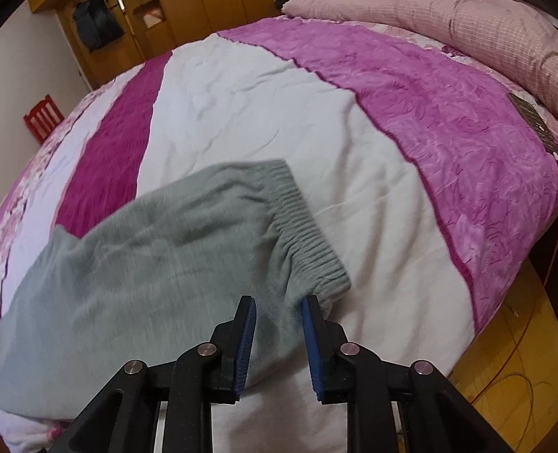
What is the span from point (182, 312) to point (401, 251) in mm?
159

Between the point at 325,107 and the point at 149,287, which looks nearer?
the point at 149,287

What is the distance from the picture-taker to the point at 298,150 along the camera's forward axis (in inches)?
8.84

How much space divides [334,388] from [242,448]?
0.279 feet

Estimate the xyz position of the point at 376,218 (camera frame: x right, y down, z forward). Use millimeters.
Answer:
(73, -7, 175)

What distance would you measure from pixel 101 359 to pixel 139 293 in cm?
7.0

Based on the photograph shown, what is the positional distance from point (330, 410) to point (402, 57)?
0.57 metres

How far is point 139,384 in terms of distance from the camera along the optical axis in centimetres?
5.4

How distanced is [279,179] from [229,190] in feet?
0.12

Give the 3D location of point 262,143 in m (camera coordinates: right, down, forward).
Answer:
(-0.017, -0.086, 0.243)

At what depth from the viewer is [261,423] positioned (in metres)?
0.10

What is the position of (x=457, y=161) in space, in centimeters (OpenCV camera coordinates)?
(17.9, -6.8, 19.2)

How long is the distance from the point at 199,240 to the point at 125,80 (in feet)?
3.77

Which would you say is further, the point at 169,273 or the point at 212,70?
the point at 212,70

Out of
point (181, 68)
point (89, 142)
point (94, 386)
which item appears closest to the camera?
point (94, 386)

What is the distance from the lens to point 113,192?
25.0 centimetres

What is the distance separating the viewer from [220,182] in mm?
171

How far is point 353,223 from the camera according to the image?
175 millimetres

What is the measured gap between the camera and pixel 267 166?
0.573ft

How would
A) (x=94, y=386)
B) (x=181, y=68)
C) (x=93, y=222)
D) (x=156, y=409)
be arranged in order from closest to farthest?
(x=156, y=409), (x=94, y=386), (x=93, y=222), (x=181, y=68)

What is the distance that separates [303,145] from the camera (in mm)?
226

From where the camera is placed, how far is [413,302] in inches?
5.68

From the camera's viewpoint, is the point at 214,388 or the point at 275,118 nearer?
the point at 214,388
